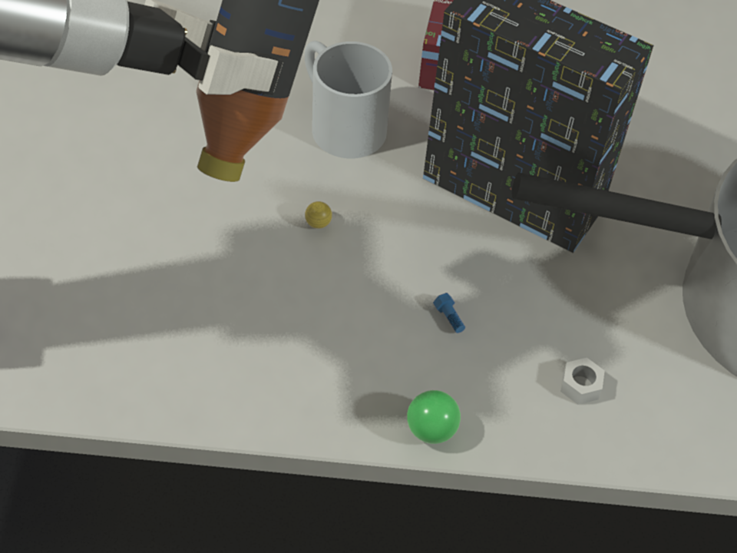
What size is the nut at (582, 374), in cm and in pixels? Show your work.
True size ≈ 4.0 cm
Edges: (579, 404), (585, 358)
Apparent size = √((585 − 579)² + (404 − 358)²) = 46 px
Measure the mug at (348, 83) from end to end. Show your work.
True size ≈ 10.8 cm
Edges: (348, 41), (348, 157)
Apparent size = 157 − 41 = 116 px
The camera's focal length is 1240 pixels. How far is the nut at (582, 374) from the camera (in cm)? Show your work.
Depth = focal length × true size / apparent size = 1240 × 4.0 / 46 = 107.8 cm
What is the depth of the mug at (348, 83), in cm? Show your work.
Depth = focal length × true size / apparent size = 1240 × 10.8 / 116 = 115.4 cm
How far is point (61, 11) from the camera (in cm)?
70.3
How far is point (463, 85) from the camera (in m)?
1.06
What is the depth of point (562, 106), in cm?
101.2
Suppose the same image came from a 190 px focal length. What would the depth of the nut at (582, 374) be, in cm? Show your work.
Depth = focal length × true size / apparent size = 190 × 4.0 / 46 = 16.5 cm
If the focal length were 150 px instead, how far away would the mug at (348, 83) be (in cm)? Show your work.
Depth = focal length × true size / apparent size = 150 × 10.8 / 116 = 14.0 cm
